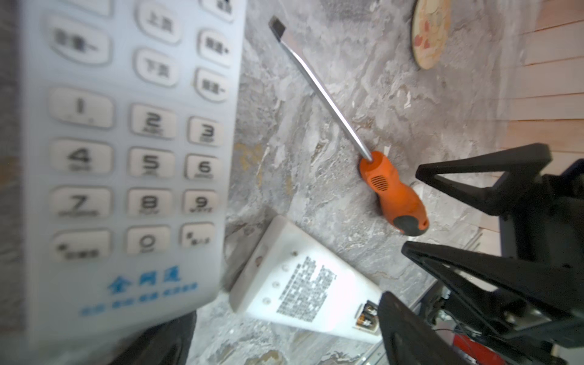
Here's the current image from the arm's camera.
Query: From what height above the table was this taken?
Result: 9.0 cm
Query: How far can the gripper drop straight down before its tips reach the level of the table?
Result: 2.9 cm
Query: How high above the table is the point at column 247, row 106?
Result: 0.0 cm
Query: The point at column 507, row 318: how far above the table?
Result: 9.2 cm
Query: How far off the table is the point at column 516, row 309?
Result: 9.4 cm
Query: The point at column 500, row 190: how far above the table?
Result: 6.6 cm
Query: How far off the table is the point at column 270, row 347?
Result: 0.0 cm
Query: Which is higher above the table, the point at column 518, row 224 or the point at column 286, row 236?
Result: the point at column 518, row 224
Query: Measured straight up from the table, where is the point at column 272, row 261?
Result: 1.5 cm
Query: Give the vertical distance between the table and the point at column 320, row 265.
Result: 1.8 cm
